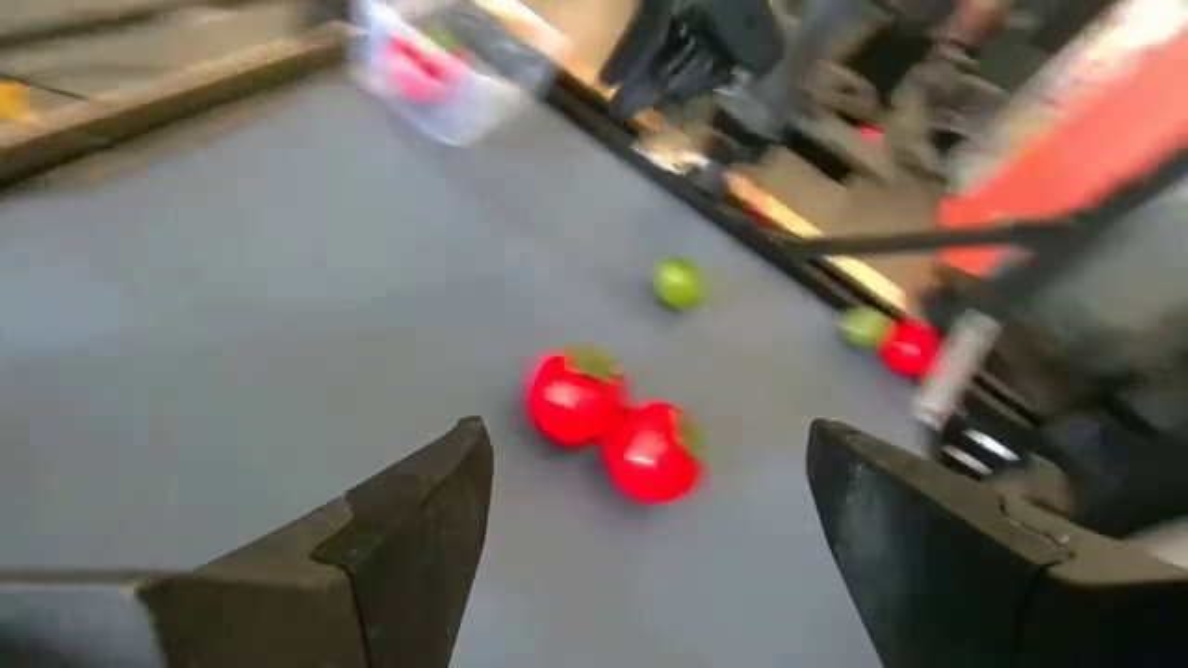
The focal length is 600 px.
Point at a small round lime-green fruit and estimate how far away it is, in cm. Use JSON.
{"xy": [678, 284], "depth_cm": 56.5}
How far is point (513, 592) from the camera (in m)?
0.341
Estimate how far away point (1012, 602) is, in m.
0.060
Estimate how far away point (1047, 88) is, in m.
4.179
